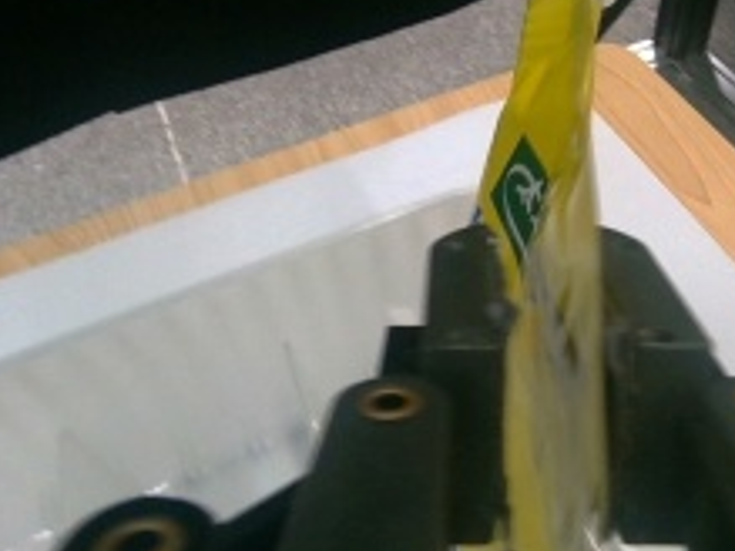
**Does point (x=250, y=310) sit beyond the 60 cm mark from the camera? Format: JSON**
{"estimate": false}

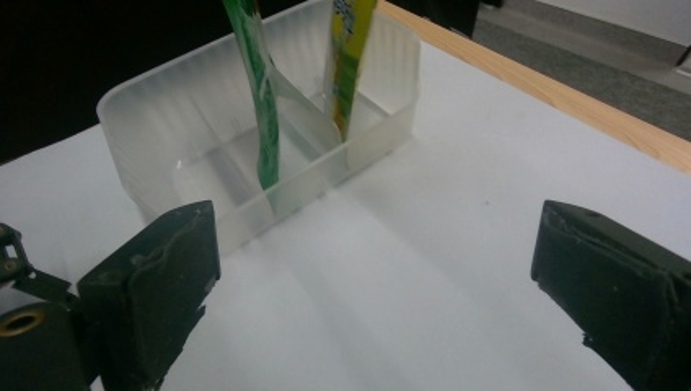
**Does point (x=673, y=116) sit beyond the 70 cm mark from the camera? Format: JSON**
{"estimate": true}

